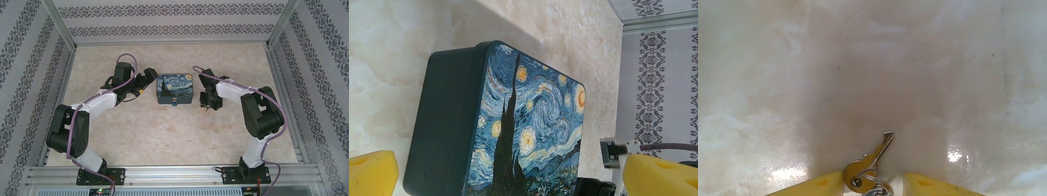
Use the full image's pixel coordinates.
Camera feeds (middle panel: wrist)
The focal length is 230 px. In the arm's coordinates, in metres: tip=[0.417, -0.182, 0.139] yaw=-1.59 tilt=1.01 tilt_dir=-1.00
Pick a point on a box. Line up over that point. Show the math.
Box: at (518, 131)
Going straight down, the gripper lands at: (380, 129)
Error right in the picture ≈ 0.069 m
Error up in the picture ≈ -0.002 m
Picture right, in the arm's axes = (cos(yaw), sin(yaw)) = (cos(-1.59), sin(-1.59)) = (-0.019, -1.000)
Picture up, in the arm's axes = (-sin(yaw), cos(yaw)) = (1.000, -0.019)
Move = error right × picture right + error up × picture up = 0.069 × (-0.019, -1.000) + (-0.002) × (1.000, -0.019) = (-0.003, -0.069) m
New position = tip + move = (0.417, -0.182) + (-0.003, -0.069) = (0.414, -0.251) m
Length of the move = √((-0.003)² + (-0.069)²) = 0.069 m
Already lined up (within 0.02 m)? 0.069 ≥ 0.02, so no
